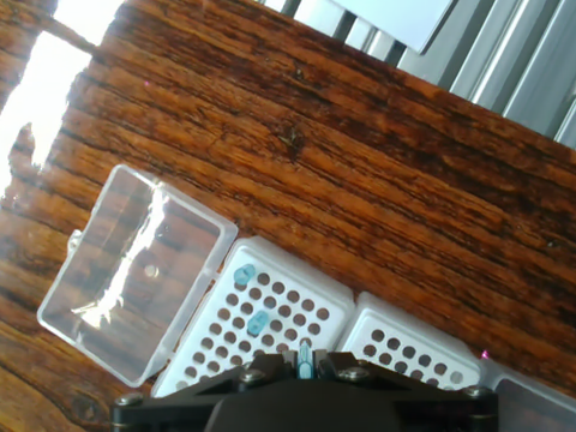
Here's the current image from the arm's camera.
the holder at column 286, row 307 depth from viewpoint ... 33.2 cm
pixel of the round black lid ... No round black lid visible
